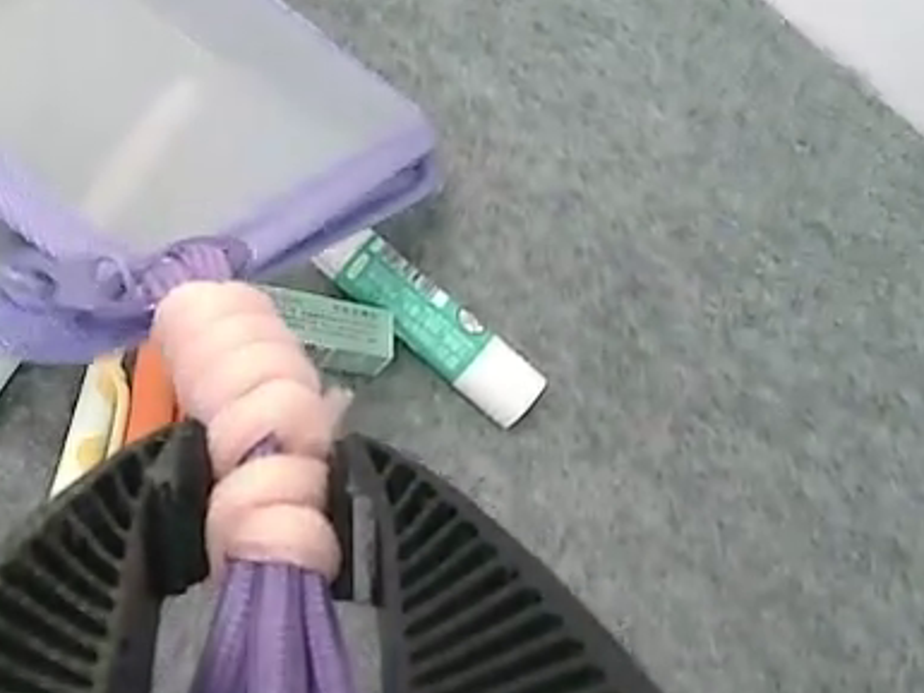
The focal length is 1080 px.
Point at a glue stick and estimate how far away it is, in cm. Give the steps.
Position in the image: (450, 339)
Edge pixels: (410, 346), (452, 297)
Apparent span = sqrt((452 - 410)^2 + (346 - 297)^2) = 65 px
Actual span ≈ 2.0 cm
Distance from the camera = focal length * actual span / apparent span = 1080 * 2.0 / 65 = 33.2 cm
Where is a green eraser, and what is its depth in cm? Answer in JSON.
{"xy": [349, 334], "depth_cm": 31.2}
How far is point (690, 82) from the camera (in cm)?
44.3
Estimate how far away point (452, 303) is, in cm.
32.6
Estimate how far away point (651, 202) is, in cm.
40.2
